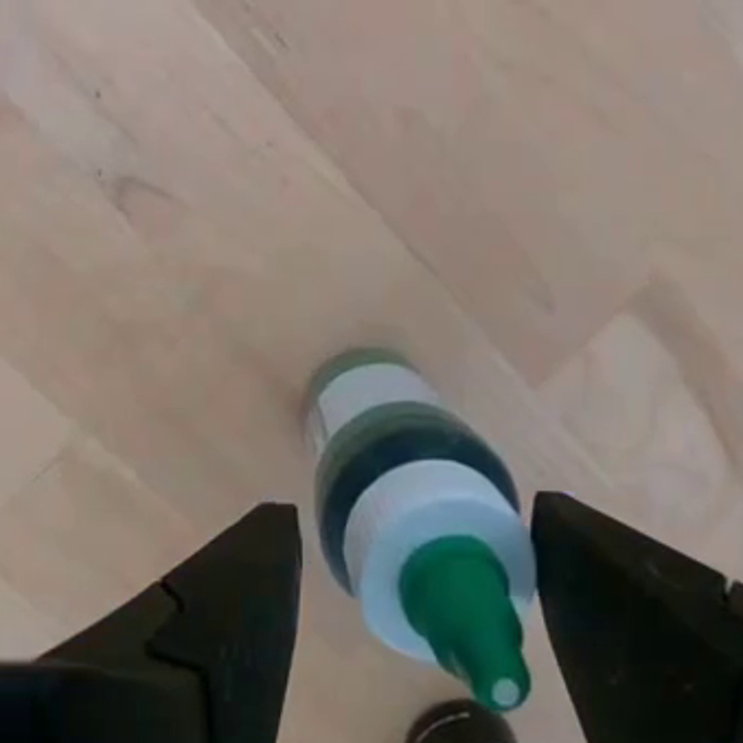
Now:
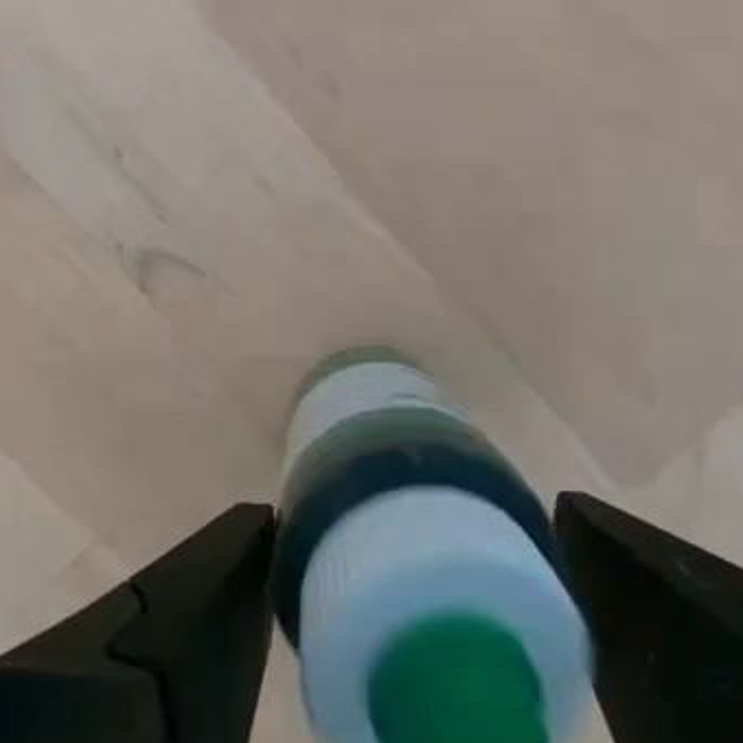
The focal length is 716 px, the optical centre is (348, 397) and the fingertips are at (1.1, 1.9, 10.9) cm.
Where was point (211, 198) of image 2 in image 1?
[180, 135]
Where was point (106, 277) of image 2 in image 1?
[88, 200]
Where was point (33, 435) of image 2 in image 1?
[26, 339]
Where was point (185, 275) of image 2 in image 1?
[157, 198]
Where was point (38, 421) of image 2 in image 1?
[30, 327]
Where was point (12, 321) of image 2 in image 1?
[6, 239]
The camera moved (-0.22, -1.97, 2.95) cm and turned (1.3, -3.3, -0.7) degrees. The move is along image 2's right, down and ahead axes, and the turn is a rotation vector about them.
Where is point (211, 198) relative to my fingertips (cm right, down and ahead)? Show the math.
Same point in image 1: (180, 135)
Lens distortion: small
Without the rotation = (180, 135) rotated by (-1.3, 3.3, 0.7) degrees = (227, 154)
Disparity in y = 154 − 198 = -44 px
Pixels from centre = 154 − 397 = -243 px
Depth = (focal length × move down − pixels from centre × move ahead) / disparity = (716 × (-1.97) − (-243) × 2.95) / (-44) = (-1410.52 − (-716.85)) / (-44) = -693.67 / (-44) = 15.8 cm
Right of the camera = (x − centre x) × depth / focal length = (211 − 348) × 15.8 / 716 = -3.0 cm
Down from the camera = (y − centre y) × depth / focal length = (198 − 397) × 15.8 / 716 = -4.4 cm
From the fingertips = (right, down, depth) − fingertips = (-3.0, -4.4, 15.8) − (1.1, 1.9, 10.9) = (-4.1, -6.3, 4.9) cm
Would closing now pinch that exact spot? no
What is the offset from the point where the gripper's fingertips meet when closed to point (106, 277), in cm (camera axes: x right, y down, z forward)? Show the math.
Same point in image 1: (88, 200)
Lens distortion: small
Without the rotation = (88, 200) rotated by (-1.3, 3.3, 0.7) degrees = (137, 218)
Disparity in y = 218 − 277 = -59 px
Pixels from centre = 218 − 397 = -179 px
Depth = (focal length × move down − pixels from centre × move ahead) / disparity = (716 × (-1.97) − (-179) × 2.95) / (-59) = (-1410.52 − (-528.05)) / (-59) = -882.47 / (-59) = 15.0 cm
Right of the camera = (x − centre x) × depth / focal length = (106 − 348) × 15.0 / 716 = -5.1 cm
Down from the camera = (y − centre y) × depth / focal length = (277 − 397) × 15.0 / 716 = -2.5 cm
From the fingertips = (right, down, depth) − fingertips = (-5.1, -2.5, 15.0) − (1.1, 1.9, 10.9) = (-6.2, -4.4, 4.1) cm
Would closing now pinch that exact spot? no
